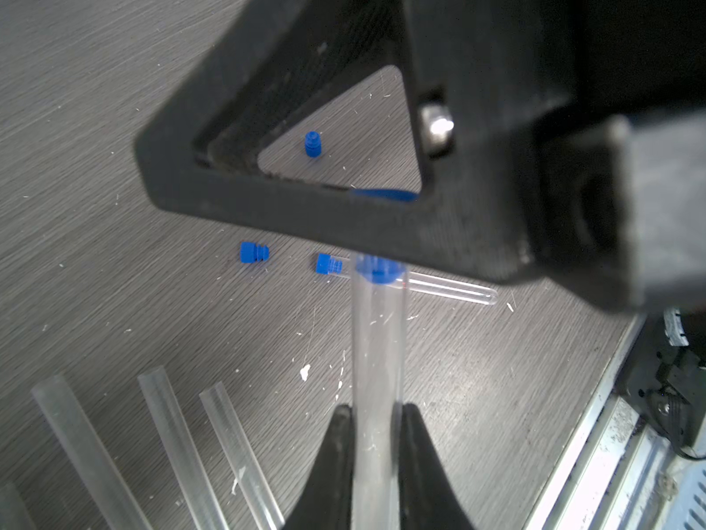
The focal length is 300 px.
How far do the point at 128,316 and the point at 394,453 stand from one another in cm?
22.8

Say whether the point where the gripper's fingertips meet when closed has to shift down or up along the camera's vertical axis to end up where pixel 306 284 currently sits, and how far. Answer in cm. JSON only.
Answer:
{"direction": "up", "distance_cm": 3.3}

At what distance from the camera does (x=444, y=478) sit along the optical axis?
66 mm

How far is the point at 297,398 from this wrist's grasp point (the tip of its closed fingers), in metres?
0.145

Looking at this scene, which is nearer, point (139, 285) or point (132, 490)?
point (132, 490)

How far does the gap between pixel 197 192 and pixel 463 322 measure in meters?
0.240

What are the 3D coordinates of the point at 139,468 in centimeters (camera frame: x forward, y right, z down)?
(20.7, -14.0, 12.6)

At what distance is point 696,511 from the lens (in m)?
0.231

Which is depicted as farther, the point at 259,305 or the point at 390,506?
the point at 259,305

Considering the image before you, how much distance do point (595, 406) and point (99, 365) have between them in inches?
15.43

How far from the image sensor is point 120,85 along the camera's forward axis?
28.1 cm

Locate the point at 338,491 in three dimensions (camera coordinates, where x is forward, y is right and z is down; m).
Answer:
(0.063, -0.003, 0.044)

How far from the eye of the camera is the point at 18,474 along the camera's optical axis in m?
0.200

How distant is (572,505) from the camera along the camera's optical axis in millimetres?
227

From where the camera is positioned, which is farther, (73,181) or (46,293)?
(73,181)

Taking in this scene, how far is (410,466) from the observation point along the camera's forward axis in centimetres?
6.9

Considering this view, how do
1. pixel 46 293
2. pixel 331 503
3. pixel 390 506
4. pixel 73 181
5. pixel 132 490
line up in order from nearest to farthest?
1. pixel 331 503
2. pixel 390 506
3. pixel 132 490
4. pixel 46 293
5. pixel 73 181

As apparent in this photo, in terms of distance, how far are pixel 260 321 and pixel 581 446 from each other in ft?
0.915

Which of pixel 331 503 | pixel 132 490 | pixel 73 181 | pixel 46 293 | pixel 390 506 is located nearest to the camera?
pixel 331 503

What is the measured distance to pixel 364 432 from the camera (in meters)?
0.087

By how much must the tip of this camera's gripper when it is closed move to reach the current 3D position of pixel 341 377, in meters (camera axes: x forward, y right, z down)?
(0.136, -0.013, 0.034)

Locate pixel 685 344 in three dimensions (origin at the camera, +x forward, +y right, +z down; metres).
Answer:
(0.255, 0.304, 0.068)

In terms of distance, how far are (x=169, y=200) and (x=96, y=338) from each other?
22.3 centimetres

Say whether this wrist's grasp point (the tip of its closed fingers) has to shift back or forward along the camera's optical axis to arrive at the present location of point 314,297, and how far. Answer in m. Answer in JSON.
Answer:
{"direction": "forward", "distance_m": 0.150}

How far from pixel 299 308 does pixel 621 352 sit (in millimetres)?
296

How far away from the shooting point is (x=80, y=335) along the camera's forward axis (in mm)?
224

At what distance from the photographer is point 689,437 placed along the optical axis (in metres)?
0.239
